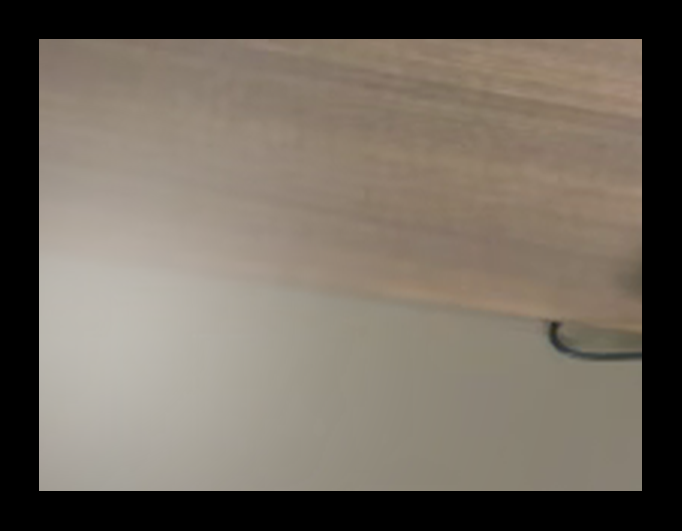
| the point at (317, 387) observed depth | 613 mm. |
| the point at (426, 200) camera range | 515 mm. |
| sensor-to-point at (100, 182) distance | 551 mm. |
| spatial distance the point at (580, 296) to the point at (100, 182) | 284 mm. |
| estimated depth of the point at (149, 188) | 549 mm. |
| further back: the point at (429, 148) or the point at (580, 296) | The point at (580, 296). |
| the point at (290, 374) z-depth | 617 mm. |
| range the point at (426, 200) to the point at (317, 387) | 158 mm. |
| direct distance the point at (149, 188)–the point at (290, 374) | 148 mm. |
